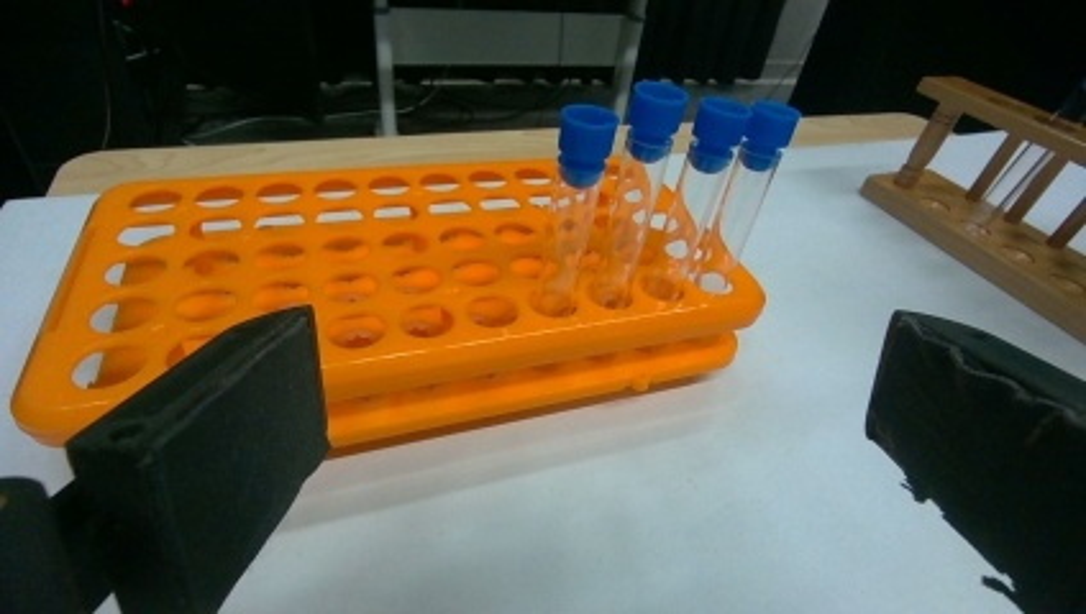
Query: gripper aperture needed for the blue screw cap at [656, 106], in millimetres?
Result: 15 millimetres
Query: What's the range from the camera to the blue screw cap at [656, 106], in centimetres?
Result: 15.7 centimetres
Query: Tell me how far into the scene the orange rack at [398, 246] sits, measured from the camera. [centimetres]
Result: 22.3 centimetres
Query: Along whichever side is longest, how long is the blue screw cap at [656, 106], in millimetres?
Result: 23 millimetres
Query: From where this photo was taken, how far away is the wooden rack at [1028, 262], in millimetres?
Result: 334 millimetres
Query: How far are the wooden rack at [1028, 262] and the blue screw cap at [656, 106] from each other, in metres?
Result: 0.317 metres
